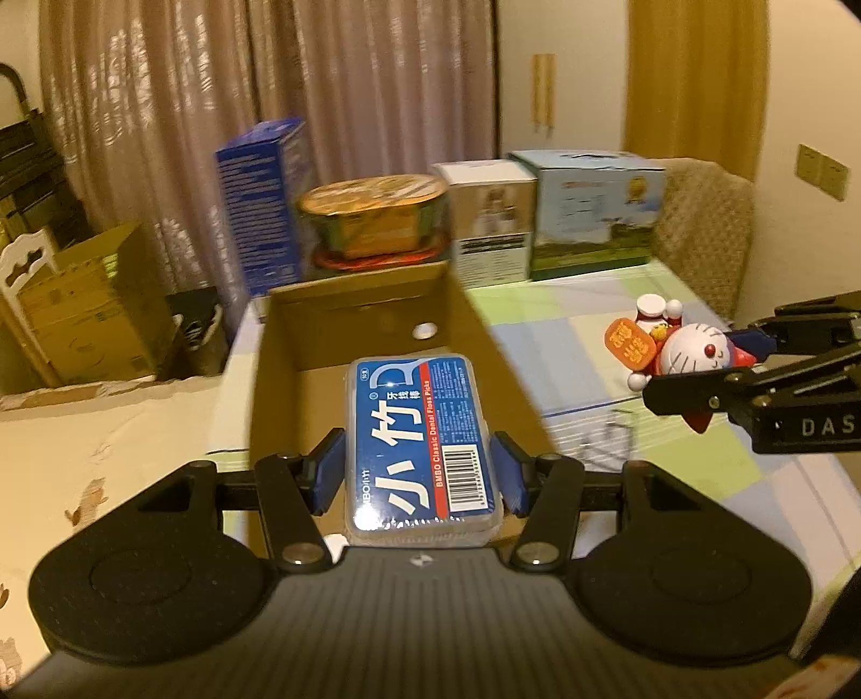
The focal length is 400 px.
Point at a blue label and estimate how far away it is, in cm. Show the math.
Pixel: (420, 450)
Endpoints: (355, 447), (480, 431)
Apparent span = sqrt((480 - 355)**2 + (447 - 431)**2) = 126 px
Physical span ~ 4.6 cm
Distance from the camera = focal length * physical span / apparent span = 400 * 4.6 / 126 = 14.6 cm
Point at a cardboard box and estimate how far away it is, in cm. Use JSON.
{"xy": [599, 202], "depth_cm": 59.4}
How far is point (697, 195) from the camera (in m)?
0.719
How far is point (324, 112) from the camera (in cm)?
127.4
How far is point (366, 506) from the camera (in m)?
0.125
